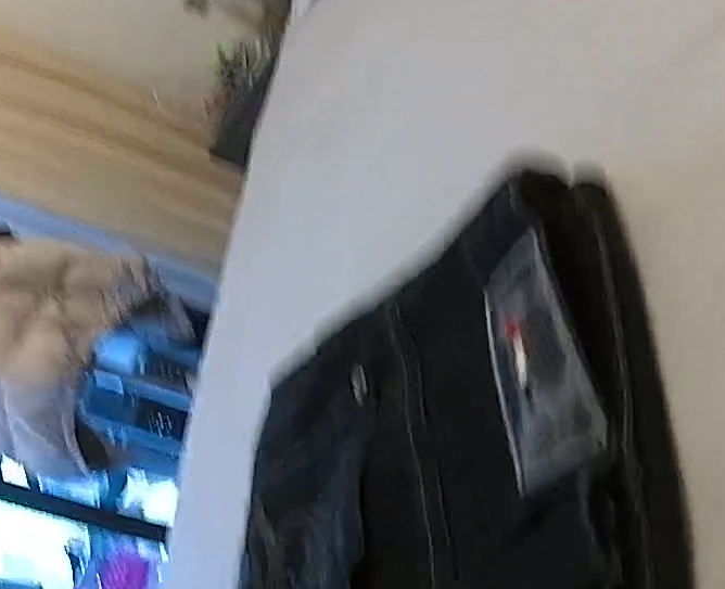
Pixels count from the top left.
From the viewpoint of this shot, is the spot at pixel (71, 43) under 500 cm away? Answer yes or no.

yes

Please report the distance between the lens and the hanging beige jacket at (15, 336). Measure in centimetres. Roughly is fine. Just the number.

131

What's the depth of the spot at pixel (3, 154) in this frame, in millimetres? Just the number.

1828

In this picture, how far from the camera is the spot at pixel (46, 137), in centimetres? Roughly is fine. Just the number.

194

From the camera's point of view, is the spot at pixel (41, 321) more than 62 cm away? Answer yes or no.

yes

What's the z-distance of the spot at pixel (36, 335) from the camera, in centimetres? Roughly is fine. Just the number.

132

